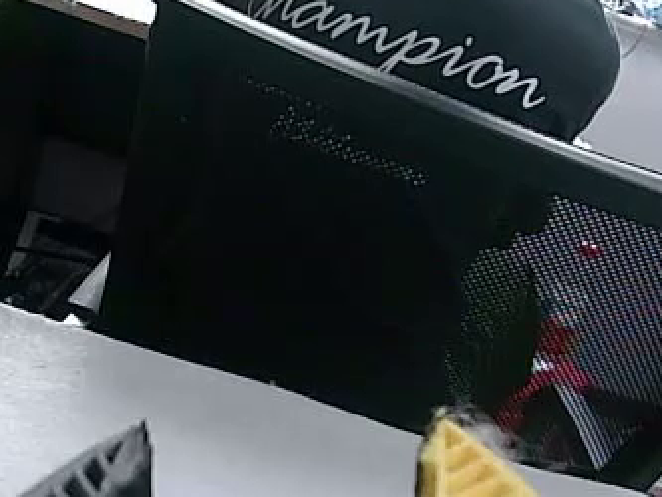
Is the spot at pixel (585, 46) nearer to the camera than the spot at pixel (362, 154), or the other way round?
That would be the spot at pixel (362, 154).
If I'm looking through this camera, how far away is the spot at pixel (60, 237)? [mm]
About 2112 mm.
Given the spot at pixel (106, 112) and the spot at pixel (209, 412), return the one farther from the camera.
Farther: the spot at pixel (106, 112)
Estimate how far the spot at pixel (183, 144) lies from the spot at pixel (362, 154) in the physical scene. [mm]
That's roughly 114 mm.
How far is the spot at pixel (183, 144) from where the picture was taken? [mm]
About 543 mm.
What's the depth to the spot at pixel (565, 175)? [mm]
Roughly 480 mm.
Checking: how far is the spot at pixel (60, 237) from the spot at pixel (209, 412)? [mm]
Close to 1750 mm.
